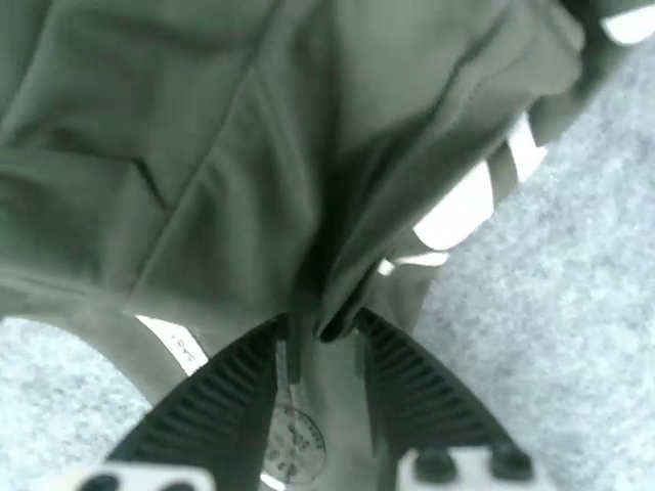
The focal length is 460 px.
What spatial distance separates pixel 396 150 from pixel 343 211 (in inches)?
0.83

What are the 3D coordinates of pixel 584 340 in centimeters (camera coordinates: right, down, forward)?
(9.5, 3.4, 17.1)

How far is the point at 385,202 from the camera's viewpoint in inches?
4.49

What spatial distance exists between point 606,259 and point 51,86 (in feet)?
0.566

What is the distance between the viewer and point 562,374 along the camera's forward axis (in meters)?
0.177

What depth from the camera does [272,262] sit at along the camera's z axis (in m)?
0.123

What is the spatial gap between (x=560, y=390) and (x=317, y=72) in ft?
0.499

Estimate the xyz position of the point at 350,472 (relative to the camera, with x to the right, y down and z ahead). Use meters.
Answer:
(0.008, 0.075, 0.153)

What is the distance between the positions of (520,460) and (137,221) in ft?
0.313

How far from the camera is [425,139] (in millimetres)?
111

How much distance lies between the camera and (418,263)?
13.2cm

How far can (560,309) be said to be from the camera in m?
0.165

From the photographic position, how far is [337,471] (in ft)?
0.501

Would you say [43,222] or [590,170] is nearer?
[43,222]

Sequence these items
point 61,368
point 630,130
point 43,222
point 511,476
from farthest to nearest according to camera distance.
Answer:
point 61,368 > point 630,130 > point 43,222 > point 511,476

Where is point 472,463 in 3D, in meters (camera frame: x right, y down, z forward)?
(0.024, 0.035, 0.075)

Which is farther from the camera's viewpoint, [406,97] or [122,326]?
[122,326]

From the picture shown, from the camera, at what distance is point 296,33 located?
10.8 cm

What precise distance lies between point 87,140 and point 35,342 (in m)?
0.089

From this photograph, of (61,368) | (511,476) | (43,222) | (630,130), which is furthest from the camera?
(61,368)

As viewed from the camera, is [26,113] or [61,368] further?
[61,368]

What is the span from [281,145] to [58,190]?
0.054m

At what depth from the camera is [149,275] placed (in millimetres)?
112
